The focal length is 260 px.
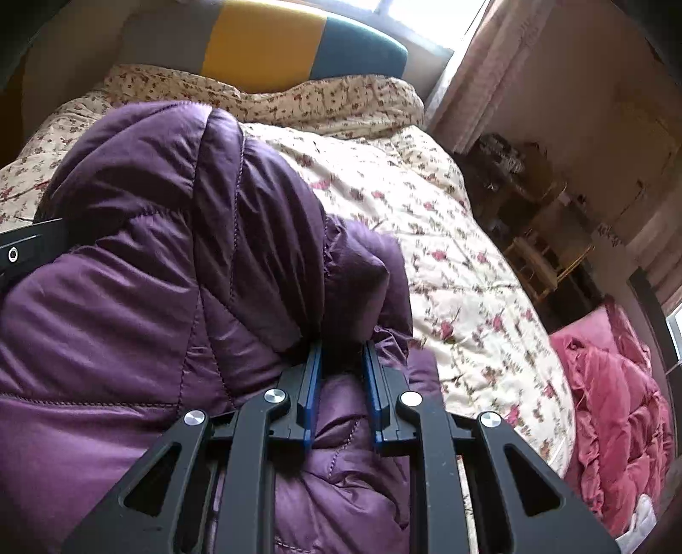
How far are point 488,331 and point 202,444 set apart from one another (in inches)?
11.72

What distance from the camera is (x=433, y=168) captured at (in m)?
0.730

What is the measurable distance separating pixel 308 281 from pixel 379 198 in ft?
0.935

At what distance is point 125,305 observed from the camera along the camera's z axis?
0.074 meters

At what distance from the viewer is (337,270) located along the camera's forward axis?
0.356ft

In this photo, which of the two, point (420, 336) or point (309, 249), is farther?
point (420, 336)

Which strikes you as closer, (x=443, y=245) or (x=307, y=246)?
(x=307, y=246)

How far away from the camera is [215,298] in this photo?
0.097 meters

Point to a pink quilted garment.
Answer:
(614, 418)

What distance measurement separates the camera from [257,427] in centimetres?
6.0

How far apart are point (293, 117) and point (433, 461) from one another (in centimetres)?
98.2

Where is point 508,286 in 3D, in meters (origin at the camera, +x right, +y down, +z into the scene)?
(0.260, -0.001, 0.352)

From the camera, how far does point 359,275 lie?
0.352ft

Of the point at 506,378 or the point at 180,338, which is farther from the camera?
the point at 506,378

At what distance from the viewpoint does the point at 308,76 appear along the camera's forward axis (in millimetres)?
703

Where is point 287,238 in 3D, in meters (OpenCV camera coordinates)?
(-0.021, -0.019, 0.101)

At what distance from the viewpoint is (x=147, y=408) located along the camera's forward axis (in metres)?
0.073

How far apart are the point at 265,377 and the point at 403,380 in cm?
5.4
